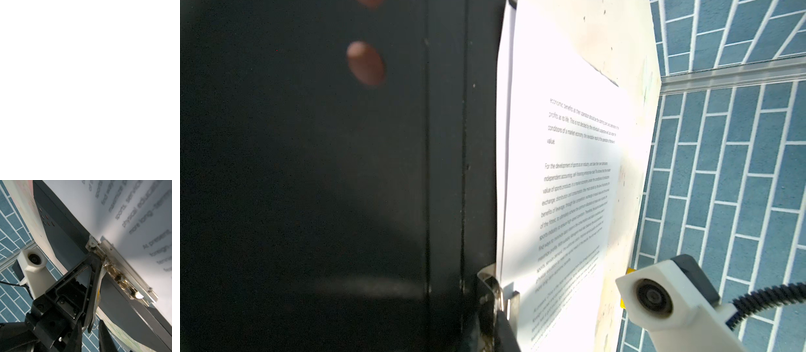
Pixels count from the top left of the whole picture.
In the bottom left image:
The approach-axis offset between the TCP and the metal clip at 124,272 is 0.022 m.
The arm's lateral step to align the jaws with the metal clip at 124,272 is 0.037 m to the right.
